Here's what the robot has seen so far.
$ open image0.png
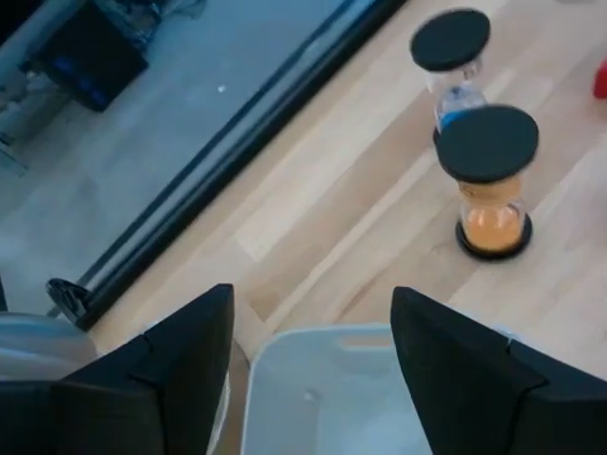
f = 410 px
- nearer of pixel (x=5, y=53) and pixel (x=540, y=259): Pixel (x=540, y=259).
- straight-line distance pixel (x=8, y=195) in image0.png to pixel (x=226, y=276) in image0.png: 287.0 cm.
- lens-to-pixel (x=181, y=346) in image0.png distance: 6.8 cm.
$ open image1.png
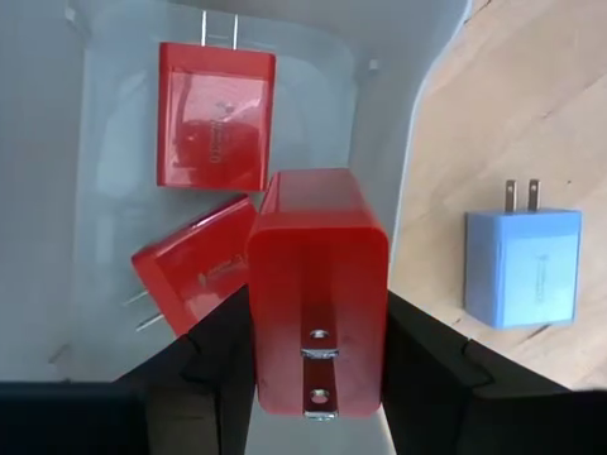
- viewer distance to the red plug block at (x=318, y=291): 7.8 cm.
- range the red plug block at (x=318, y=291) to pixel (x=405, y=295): 15.0 cm.
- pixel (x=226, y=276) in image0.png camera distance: 36.5 cm.
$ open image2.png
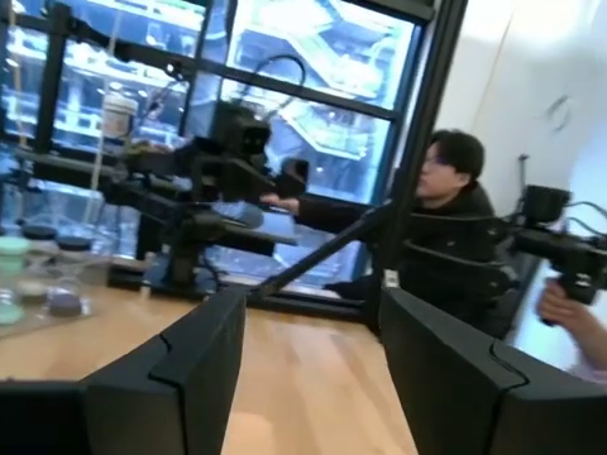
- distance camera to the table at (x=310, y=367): 56.5 cm.
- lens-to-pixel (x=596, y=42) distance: 274.9 cm.
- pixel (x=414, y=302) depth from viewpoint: 9.5 cm.
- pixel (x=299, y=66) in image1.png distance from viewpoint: 19.1 cm.
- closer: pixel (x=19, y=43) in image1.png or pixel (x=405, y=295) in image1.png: Pixel (x=19, y=43) in image1.png.
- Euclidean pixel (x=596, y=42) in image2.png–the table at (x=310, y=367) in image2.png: 317.7 cm.
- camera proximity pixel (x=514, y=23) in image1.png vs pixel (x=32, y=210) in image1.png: Pixel (x=32, y=210) in image1.png.
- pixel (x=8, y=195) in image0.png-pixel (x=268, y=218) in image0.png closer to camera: Pixel (x=268, y=218) in image0.png.
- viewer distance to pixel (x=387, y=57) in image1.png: 19.9 cm.
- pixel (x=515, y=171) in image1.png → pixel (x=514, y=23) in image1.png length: 7.3 cm.
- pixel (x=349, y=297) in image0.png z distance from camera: 30.8 cm.
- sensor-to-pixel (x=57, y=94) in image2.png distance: 98.3 cm.
